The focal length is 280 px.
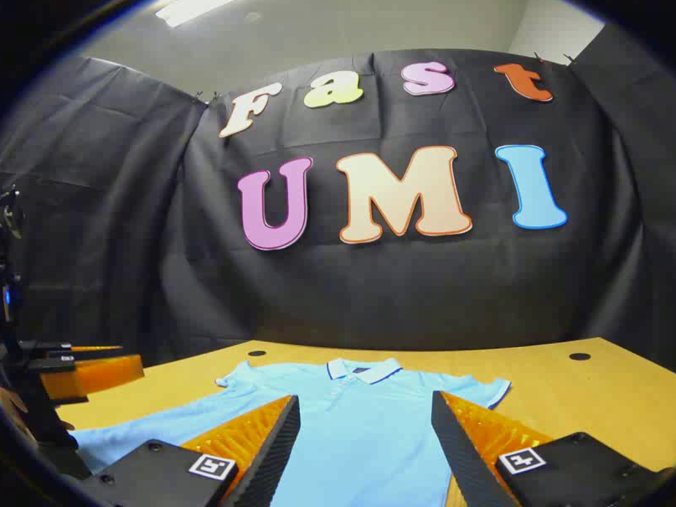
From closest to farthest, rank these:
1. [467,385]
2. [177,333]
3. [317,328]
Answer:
1. [467,385]
2. [317,328]
3. [177,333]

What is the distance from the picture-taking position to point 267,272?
2.717 feet

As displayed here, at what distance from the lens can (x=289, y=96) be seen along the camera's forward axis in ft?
2.91

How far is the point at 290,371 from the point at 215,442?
0.51m

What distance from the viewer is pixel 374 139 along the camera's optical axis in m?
0.78

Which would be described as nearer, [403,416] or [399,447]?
[399,447]

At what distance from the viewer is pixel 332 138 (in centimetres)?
82.1

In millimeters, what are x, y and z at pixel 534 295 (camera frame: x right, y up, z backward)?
(506, -111, -552)

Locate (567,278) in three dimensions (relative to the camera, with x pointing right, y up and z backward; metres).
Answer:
(0.605, -0.057, -0.515)

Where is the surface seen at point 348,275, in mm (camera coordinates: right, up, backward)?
(30, -69, -744)

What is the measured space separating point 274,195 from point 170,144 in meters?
0.62

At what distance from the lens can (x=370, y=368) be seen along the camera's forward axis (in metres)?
0.52

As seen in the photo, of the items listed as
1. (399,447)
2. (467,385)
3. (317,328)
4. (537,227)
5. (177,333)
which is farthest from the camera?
(177,333)

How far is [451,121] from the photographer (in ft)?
2.34

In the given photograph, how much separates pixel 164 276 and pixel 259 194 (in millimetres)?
552

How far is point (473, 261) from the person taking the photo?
62.4 cm

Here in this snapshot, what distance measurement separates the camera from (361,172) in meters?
0.77

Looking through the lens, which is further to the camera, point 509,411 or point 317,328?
point 317,328

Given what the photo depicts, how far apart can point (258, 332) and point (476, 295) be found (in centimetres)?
69.9

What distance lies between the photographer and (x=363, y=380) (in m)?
0.47

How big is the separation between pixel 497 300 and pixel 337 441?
0.55 metres

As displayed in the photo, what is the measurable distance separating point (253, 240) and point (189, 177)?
0.47 m

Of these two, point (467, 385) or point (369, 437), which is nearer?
point (369, 437)
